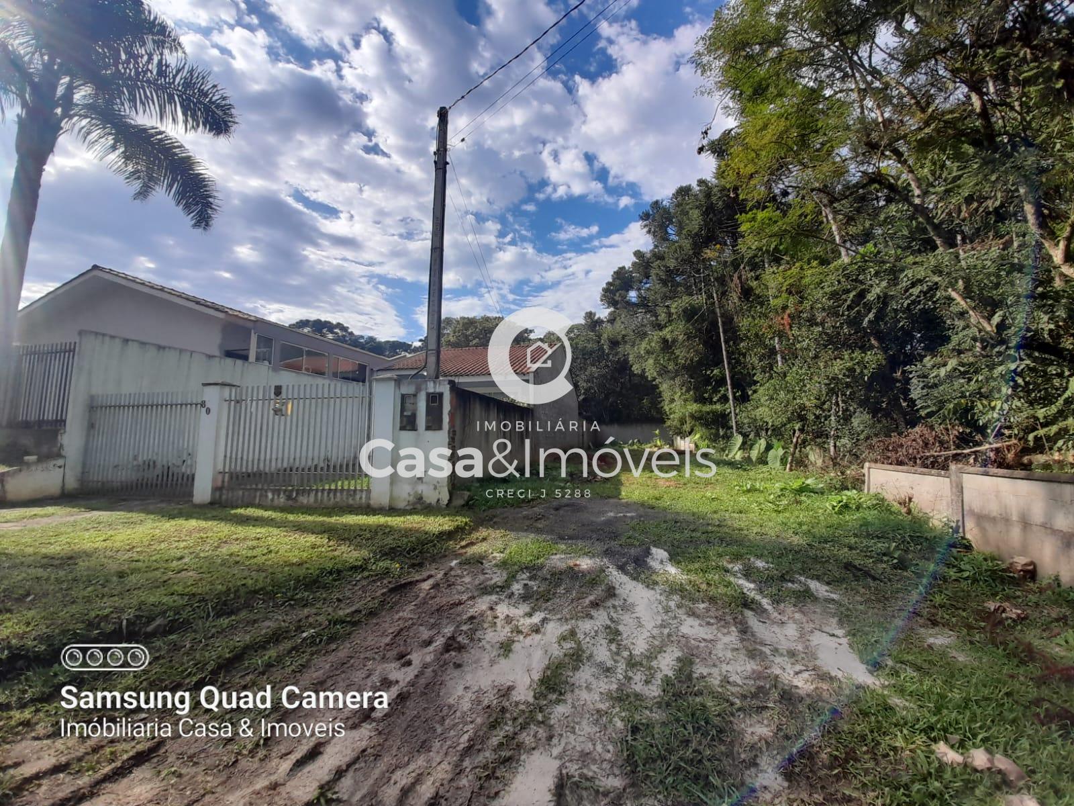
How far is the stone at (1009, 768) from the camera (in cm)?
149.2
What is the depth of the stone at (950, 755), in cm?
158.7
